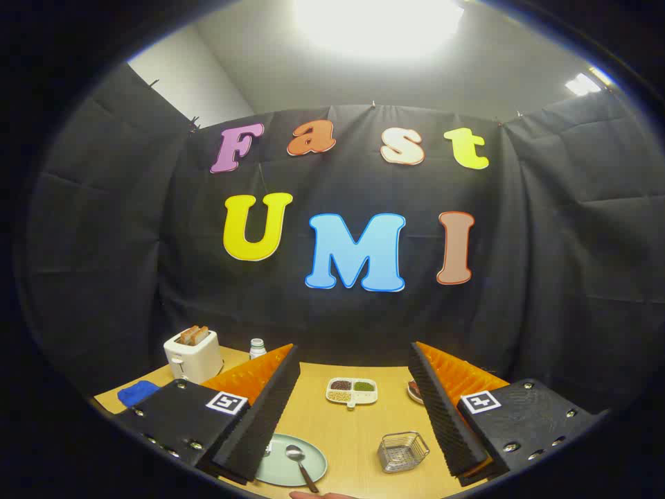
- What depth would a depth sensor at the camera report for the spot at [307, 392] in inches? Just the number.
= 21.9
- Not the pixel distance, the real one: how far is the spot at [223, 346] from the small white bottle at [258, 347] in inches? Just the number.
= 16.1
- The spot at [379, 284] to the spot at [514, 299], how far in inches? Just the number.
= 21.1
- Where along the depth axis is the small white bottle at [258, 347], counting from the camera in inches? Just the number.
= 22.3
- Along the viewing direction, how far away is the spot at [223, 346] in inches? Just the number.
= 32.5
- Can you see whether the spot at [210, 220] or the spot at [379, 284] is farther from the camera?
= spot at [210, 220]
